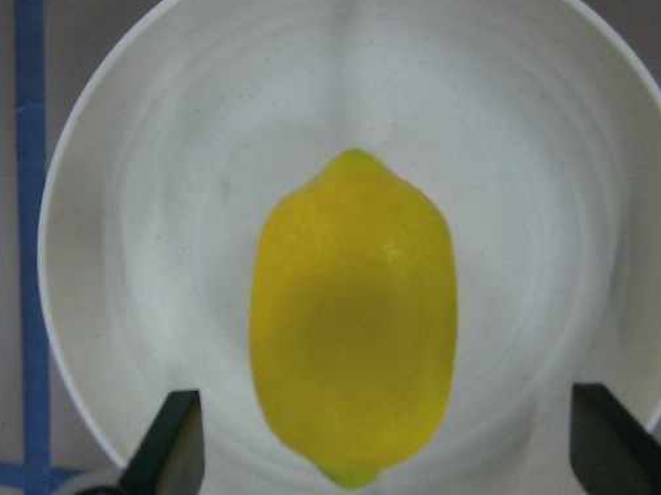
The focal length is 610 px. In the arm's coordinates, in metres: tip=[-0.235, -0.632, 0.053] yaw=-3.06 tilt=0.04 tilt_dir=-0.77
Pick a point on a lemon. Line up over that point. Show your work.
Lemon: pixel (356, 311)
Going straight down, the gripper lands at: (382, 400)
Offset right in the image: about -0.007 m
Offset up in the image: about 0.028 m
Image right, in the arm's axes = (cos(yaw), sin(yaw)) = (cos(-3.06), sin(-3.06)) = (-0.997, -0.082)
Image up, in the arm's axes = (-sin(yaw), cos(yaw)) = (0.082, -0.997)
Move = offset right * image right + offset up * image up = -0.007 * (-0.997, -0.082) + 0.028 * (0.082, -0.997) = (0.009, -0.027) m
New position = tip + move = (-0.235, -0.632) + (0.009, -0.027) = (-0.226, -0.659) m
Distance to move = sqrt(0.009^2 + (-0.027)^2) = 0.028 m
Already lined up (within 0.02 m)? 0.028 >= 0.02, so no
